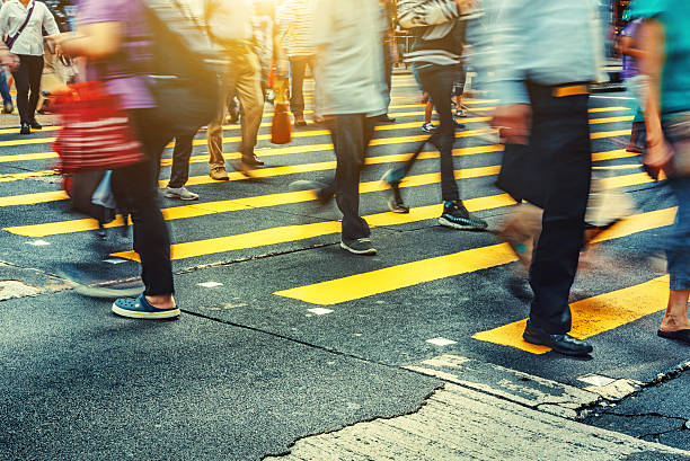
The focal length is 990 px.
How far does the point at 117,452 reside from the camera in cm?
342

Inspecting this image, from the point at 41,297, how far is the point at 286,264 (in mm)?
1622

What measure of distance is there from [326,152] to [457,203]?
4.67m

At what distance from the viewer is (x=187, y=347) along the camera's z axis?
15.1ft

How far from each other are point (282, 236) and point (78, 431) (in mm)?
3752

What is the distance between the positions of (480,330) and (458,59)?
2886mm

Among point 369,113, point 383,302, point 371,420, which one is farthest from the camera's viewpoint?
point 369,113

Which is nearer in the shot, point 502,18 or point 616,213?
point 502,18

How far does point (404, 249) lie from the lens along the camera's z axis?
6.91m

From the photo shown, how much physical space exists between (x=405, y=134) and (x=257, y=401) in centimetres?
1024

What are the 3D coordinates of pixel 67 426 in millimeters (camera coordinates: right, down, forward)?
(-1024, 723, 3643)

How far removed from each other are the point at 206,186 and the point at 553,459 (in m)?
6.44

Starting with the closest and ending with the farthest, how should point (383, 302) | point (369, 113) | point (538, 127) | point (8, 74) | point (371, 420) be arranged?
point (371, 420)
point (538, 127)
point (383, 302)
point (369, 113)
point (8, 74)

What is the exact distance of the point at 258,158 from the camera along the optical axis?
37.7 ft

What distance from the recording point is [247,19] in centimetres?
865

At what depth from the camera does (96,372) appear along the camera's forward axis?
423 cm

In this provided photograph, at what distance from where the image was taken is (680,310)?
16.0ft

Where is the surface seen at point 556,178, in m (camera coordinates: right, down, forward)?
(0.95, -0.23, 4.46)

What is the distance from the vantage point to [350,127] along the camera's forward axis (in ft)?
21.6

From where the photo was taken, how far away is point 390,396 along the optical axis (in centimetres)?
400

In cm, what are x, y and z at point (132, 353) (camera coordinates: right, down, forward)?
(-97, 56, 451)

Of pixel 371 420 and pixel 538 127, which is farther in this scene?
pixel 538 127
